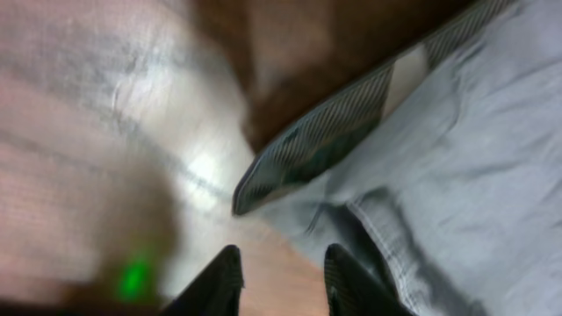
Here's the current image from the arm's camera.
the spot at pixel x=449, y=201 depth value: 17.1 cm
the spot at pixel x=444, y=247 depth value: 19.3 cm
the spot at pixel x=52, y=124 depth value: 11.4 cm
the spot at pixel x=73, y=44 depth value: 10.0 cm
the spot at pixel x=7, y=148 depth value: 11.6 cm
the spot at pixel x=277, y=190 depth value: 13.8 cm
